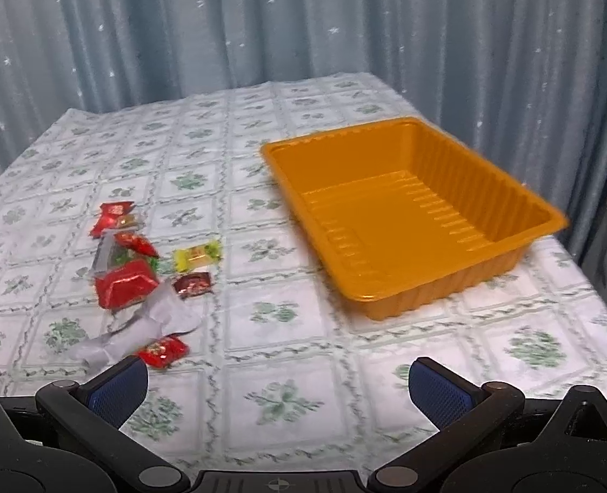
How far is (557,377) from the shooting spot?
257 mm

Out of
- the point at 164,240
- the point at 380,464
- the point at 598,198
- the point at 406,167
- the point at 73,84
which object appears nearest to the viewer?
the point at 380,464

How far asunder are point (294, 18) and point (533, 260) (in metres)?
0.814

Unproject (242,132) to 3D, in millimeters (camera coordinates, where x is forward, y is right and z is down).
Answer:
(665, -102, -195)

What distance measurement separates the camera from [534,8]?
0.913 m

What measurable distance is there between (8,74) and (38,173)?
0.446 meters

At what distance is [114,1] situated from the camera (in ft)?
2.507

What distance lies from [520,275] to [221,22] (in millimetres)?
830

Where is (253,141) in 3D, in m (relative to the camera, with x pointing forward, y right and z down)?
(0.628, -0.079, -0.168)

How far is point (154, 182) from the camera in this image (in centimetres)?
55.2

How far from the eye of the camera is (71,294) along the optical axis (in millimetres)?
379

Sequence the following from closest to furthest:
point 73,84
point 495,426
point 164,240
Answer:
1. point 495,426
2. point 164,240
3. point 73,84

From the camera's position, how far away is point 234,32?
85.3 cm

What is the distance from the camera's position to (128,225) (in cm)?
44.7

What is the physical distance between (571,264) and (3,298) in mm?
630

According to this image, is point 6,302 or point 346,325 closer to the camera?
point 346,325

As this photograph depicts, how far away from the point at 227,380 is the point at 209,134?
19.57 inches

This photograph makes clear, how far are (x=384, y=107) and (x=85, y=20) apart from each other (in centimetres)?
74.4

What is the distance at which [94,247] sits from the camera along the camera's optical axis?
0.445 meters

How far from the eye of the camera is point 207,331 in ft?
1.090

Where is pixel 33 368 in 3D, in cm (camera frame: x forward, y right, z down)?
(30.1, -24.7, 11.1)

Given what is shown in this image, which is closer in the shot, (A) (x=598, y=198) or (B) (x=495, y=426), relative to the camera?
(B) (x=495, y=426)
